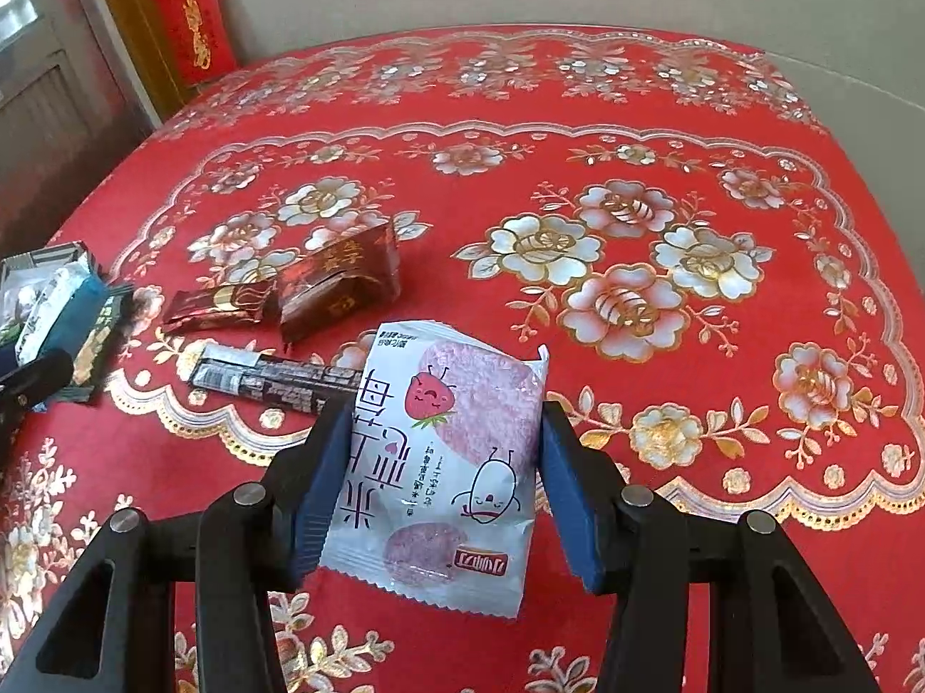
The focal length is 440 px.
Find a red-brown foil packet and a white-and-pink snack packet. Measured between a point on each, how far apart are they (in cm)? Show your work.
Red-brown foil packet: at (353, 274), depth ≈ 19.9 cm
White-and-pink snack packet: at (432, 521), depth ≈ 10.1 cm
Gap across the image ≈ 7.9 cm
Depth gap = 19.9 - 10.1 = 9.8 cm
Distance = √(gap across the image² + depth gap²) = √(7.9² + 9.8²) = 12.6 cm
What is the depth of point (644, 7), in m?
0.428
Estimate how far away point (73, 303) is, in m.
0.151
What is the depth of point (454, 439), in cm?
10.9
